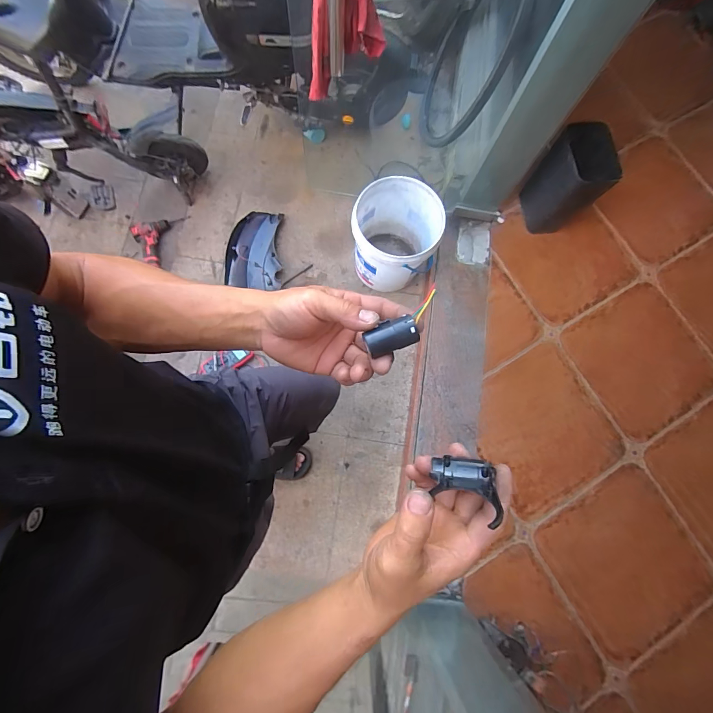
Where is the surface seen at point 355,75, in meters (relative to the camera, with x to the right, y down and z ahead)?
(-0.006, -0.993, 1.279)

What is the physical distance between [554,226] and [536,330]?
408 millimetres

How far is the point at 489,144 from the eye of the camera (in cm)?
126.5

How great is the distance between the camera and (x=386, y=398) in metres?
1.336

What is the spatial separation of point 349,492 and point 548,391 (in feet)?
2.545

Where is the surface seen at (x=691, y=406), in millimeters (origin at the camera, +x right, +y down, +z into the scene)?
(1177, 175, 1293)

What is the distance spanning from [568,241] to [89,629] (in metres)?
1.648

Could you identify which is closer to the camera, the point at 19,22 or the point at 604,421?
the point at 19,22

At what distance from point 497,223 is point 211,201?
112.9 cm

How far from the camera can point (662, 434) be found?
1.262 metres

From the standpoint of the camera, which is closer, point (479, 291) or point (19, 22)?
point (19, 22)

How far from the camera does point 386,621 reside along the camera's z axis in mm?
277

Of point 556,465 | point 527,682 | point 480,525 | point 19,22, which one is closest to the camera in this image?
point 480,525

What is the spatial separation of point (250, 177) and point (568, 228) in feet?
4.190

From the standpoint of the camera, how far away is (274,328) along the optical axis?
12.62 inches

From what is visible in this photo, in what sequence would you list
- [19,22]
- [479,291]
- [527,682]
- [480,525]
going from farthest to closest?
[479,291] → [527,682] → [19,22] → [480,525]

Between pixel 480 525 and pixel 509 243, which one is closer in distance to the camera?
pixel 480 525

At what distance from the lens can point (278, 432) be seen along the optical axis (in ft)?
2.609

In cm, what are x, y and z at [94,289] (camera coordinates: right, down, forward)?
(-24.3, -6.2, 33.5)

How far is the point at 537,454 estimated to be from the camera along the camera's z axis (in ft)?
3.911

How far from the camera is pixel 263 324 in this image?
32.6 centimetres

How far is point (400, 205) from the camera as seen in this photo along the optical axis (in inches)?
51.10

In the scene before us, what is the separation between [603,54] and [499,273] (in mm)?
653
